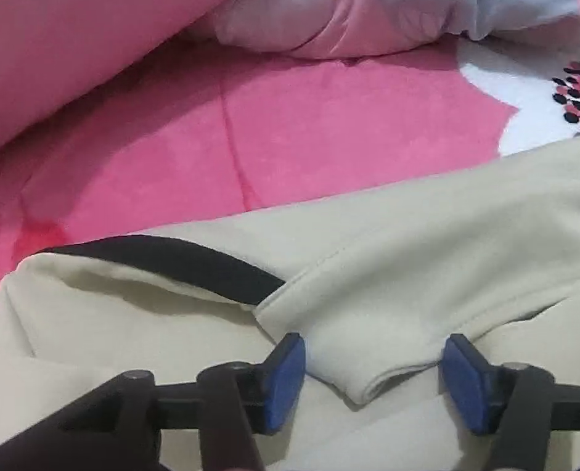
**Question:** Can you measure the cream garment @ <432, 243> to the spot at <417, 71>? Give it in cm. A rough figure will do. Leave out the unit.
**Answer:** 16

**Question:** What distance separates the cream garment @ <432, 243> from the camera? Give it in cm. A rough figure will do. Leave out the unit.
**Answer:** 15

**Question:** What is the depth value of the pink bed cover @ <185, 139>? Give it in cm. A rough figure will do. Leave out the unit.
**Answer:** 24

